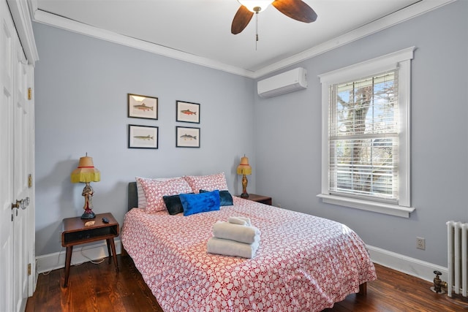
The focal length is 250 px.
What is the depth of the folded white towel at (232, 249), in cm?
168.7
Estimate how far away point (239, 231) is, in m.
1.716
